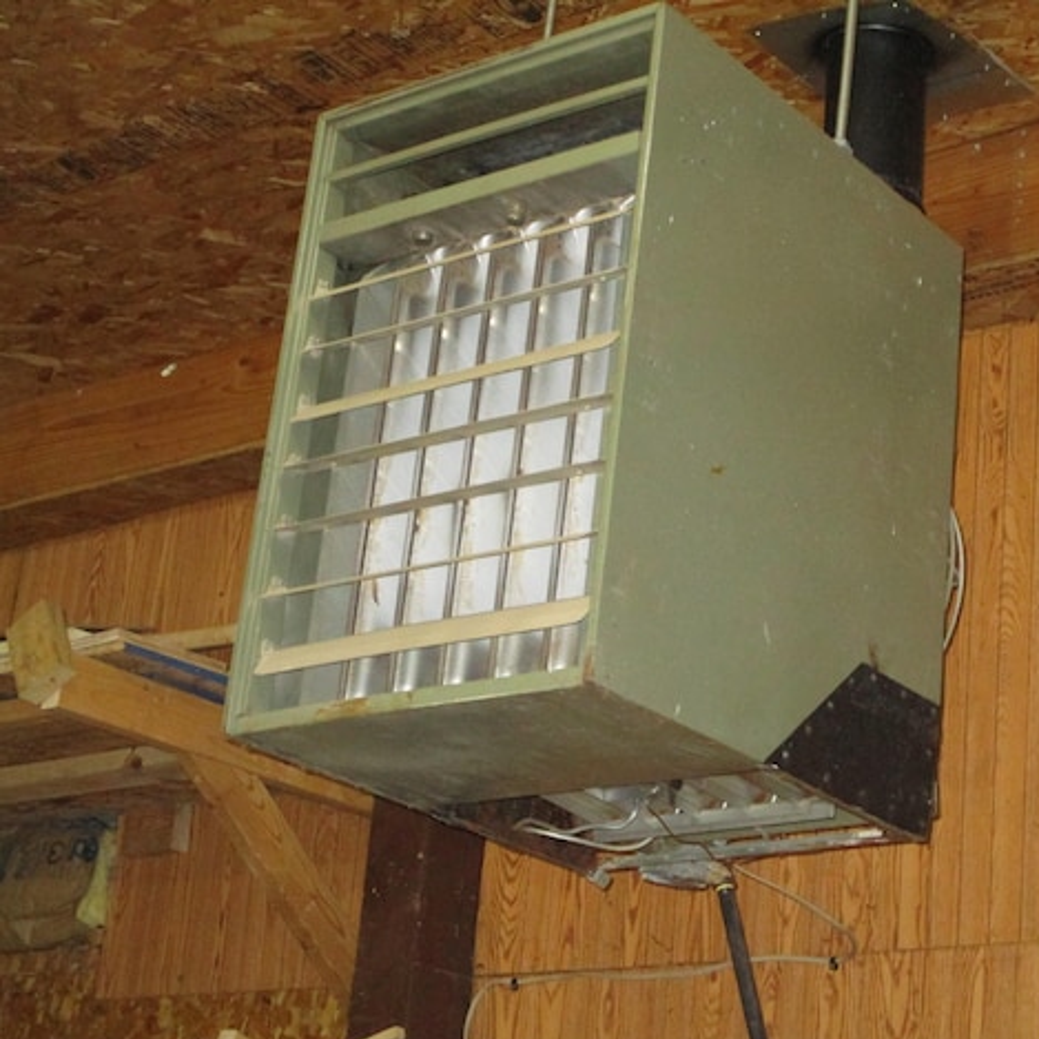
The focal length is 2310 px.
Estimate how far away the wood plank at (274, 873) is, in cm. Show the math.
Edge pixels: (195, 756), (350, 989)
Real size ≈ 38.8 cm
Apparent size = √((350 - 195)² + (989 - 756)²) = 280 px
Distance from the camera = focal length · real size / apparent size = 2310 · 38.8 / 280 = 320.1 cm
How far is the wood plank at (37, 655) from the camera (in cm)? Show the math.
Edge pixels: (32, 605), (52, 708)
Real size ≈ 12.8 cm
Apparent size = √((52 - 32)² + (708 - 605)²) = 105 px
Distance from the camera = focal length · real size / apparent size = 2310 · 12.8 / 105 = 281.6 cm
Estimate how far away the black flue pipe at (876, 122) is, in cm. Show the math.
Edge pixels: (908, 26), (897, 192)
Real size ≈ 20.2 cm
Apparent size = √((908 - 897)² + (192 - 26)²) = 166 px
Distance from the camera = focal length · real size / apparent size = 2310 · 20.2 / 166 = 281.1 cm
